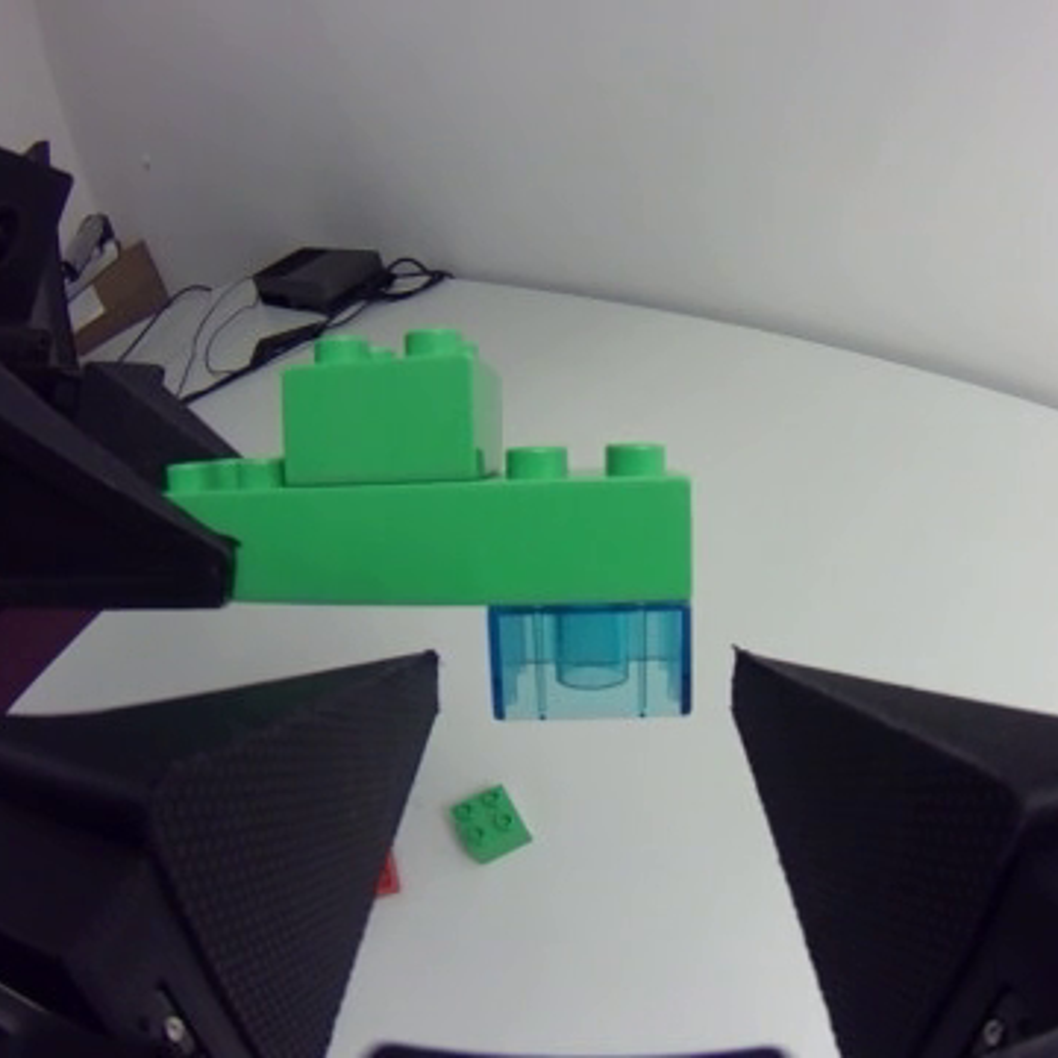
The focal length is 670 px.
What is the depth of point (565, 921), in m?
0.282
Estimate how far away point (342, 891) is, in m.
0.074
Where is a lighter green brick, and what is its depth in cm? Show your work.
Location: (389, 407)
Edge pixels: (387, 349), (393, 484)
Span in the image = √((393 − 387)² + (484 − 349)²) = 135 px
Physical span ≈ 2.0 cm
Depth = focal length × physical span ÷ span in the image = 670 × 2.0 ÷ 135 = 9.9 cm
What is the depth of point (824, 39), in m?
0.440
